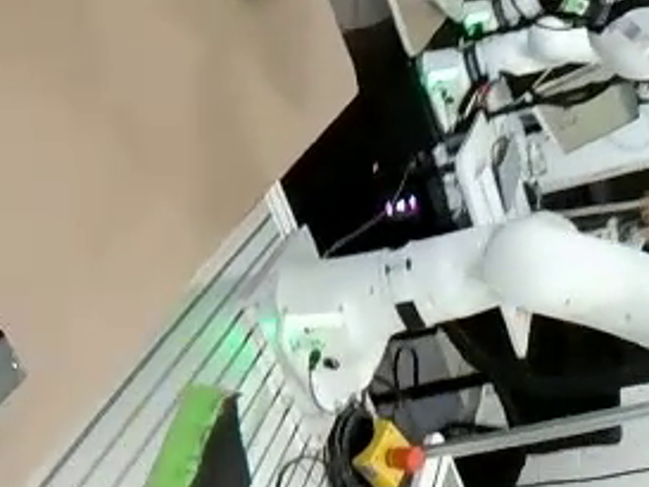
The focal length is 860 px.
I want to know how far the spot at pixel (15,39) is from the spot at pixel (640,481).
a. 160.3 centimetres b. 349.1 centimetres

b

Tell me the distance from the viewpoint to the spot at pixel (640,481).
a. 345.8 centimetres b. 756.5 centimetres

a

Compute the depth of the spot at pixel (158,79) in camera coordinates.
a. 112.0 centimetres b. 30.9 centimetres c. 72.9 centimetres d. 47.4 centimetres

c

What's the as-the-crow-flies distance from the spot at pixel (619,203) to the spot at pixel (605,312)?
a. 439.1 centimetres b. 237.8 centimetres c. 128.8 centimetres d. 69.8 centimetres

a

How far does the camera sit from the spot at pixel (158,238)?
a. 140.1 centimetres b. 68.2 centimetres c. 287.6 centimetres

b

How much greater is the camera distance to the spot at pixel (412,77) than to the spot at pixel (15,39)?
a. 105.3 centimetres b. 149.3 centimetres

b

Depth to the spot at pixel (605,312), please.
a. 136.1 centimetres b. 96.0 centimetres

b

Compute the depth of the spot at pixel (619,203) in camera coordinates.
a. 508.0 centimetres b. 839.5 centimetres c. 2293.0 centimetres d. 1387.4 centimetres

a

